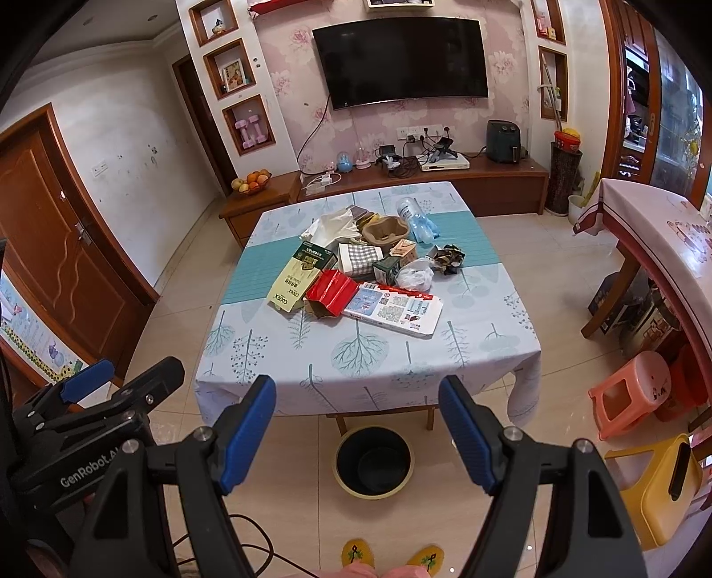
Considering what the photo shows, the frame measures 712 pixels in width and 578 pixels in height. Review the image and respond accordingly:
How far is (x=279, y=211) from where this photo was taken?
869mm

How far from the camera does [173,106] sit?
190.1cm

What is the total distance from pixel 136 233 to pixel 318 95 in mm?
1864

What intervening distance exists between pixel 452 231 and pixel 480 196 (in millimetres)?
1231

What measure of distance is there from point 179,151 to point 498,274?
3.253 metres

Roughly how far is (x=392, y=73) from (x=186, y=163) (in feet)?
7.957

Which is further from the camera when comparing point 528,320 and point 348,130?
point 348,130

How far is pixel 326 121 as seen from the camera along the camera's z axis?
1.531 m

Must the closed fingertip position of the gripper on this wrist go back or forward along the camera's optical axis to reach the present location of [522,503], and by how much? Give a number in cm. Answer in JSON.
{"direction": "back", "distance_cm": 7.6}

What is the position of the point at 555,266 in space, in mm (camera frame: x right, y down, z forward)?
(1185, -238, 1293)

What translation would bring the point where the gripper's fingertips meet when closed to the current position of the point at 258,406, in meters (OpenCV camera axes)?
(-0.043, 0.007, -0.023)

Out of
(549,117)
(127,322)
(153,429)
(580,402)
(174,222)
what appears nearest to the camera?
(580,402)

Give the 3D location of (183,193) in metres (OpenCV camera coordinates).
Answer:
(-1.889, -1.240, 2.351)

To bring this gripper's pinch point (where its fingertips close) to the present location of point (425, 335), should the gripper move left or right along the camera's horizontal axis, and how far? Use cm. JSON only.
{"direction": "right", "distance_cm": 11.3}

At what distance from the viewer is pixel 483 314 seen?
1.474ft

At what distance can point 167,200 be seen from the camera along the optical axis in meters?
2.114

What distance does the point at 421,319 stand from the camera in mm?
458

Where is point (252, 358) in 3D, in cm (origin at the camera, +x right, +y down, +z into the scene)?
(-19.9, 9.9, 48.7)

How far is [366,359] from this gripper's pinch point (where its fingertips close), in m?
0.317

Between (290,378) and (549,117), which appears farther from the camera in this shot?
(549,117)

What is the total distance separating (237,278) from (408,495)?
2.928 ft

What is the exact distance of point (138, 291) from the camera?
176.7cm

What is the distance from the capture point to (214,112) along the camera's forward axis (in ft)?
4.203

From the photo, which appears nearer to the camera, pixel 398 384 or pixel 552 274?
pixel 398 384

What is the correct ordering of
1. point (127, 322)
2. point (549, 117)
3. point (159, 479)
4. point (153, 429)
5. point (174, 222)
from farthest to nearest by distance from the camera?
1. point (174, 222)
2. point (127, 322)
3. point (549, 117)
4. point (153, 429)
5. point (159, 479)

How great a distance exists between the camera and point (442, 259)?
1.625 ft

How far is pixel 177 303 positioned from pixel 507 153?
2627 millimetres
